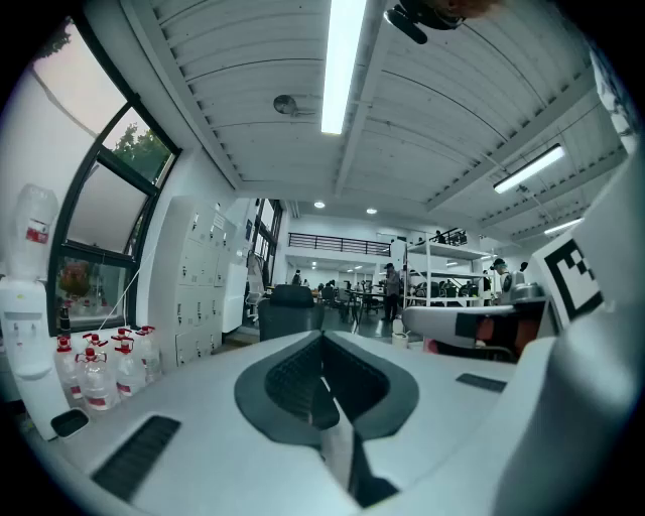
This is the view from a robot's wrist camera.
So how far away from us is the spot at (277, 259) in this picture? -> approx. 4.98 metres
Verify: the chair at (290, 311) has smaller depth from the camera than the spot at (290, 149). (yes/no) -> yes
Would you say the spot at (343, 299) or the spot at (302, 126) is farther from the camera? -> the spot at (343, 299)
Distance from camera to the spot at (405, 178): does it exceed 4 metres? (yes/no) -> no
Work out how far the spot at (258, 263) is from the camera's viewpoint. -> approx. 3.59 metres
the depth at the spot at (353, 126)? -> approx. 1.25 metres
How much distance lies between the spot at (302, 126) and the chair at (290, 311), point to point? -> approx. 1.98 metres
